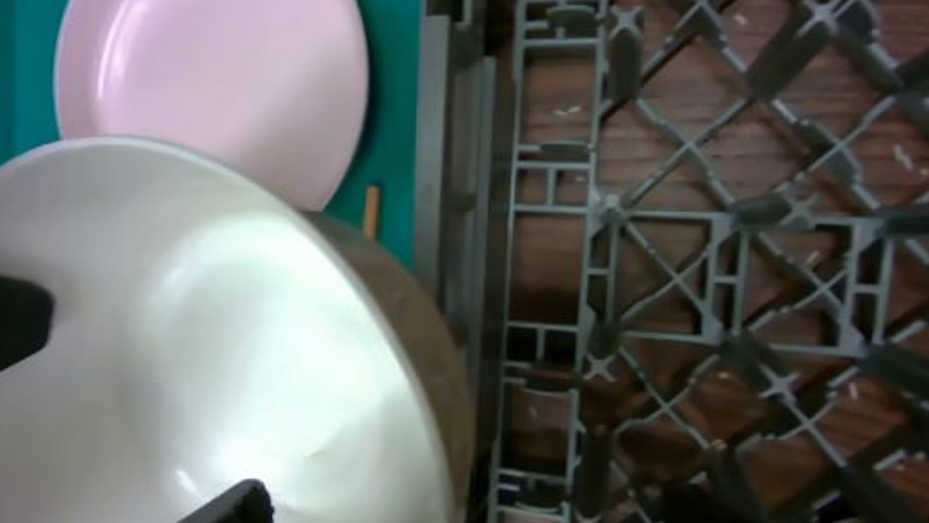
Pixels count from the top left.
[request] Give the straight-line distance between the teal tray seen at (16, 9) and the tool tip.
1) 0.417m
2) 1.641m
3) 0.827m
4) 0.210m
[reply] 1
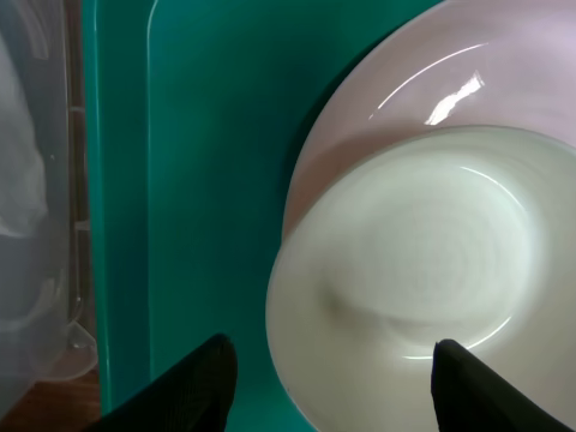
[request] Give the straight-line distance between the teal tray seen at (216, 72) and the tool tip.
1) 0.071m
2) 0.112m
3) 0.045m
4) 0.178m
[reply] 2
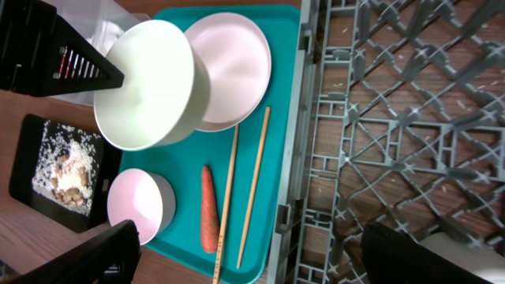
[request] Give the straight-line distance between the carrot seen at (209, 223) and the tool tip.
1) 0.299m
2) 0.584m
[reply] 1
